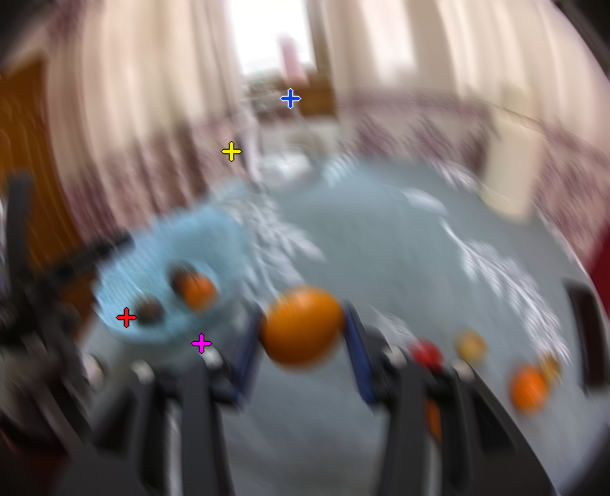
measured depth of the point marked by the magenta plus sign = 214 mm
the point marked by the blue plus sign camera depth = 394 mm
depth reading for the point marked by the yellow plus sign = 411 mm
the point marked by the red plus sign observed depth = 218 mm
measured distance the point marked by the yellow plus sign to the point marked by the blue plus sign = 158 mm
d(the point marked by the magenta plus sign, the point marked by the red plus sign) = 110 mm
